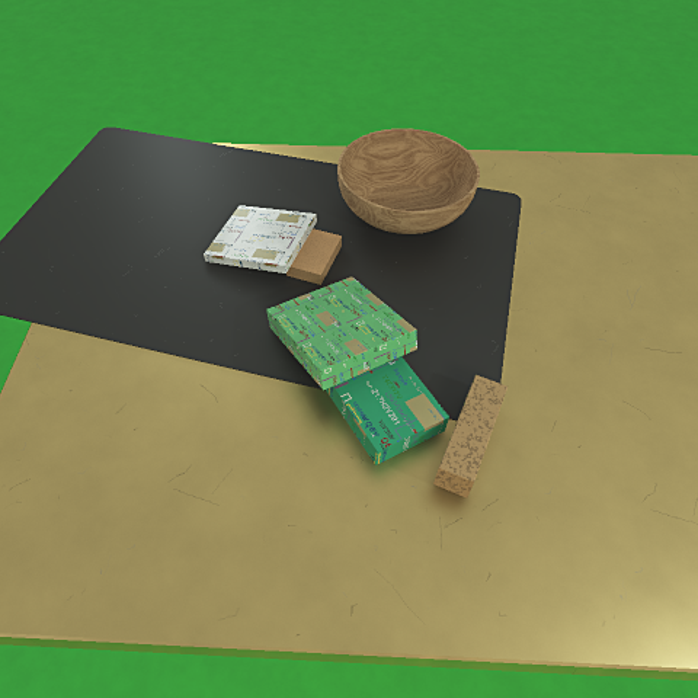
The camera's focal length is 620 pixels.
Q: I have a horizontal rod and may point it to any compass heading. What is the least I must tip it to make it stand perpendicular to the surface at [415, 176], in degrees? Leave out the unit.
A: 54
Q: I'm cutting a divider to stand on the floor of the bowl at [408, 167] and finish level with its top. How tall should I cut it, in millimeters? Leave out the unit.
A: 54
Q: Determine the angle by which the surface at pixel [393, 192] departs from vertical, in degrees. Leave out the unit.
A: 90
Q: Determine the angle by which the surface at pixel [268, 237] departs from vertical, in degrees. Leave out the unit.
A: 81
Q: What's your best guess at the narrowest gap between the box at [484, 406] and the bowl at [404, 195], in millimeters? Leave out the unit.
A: 194
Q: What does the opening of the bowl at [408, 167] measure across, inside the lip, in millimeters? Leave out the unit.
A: 154
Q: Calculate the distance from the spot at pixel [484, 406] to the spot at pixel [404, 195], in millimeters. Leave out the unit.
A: 329
